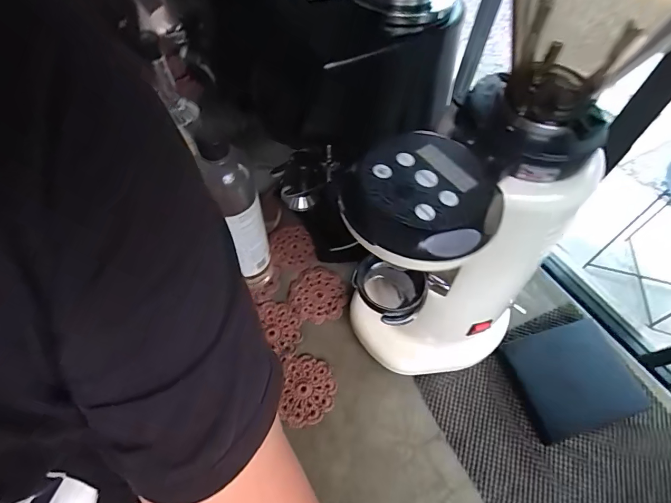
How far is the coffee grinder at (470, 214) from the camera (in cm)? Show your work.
Edges: (589, 103), (420, 375)
True size ≈ 32.0 cm
Apparent size = √((589 - 420)² + (375 - 103)²) = 320 px
Focal length ≈ 400 px
Depth = focal length · true size / apparent size = 400 · 32.0 / 320 = 40.0 cm
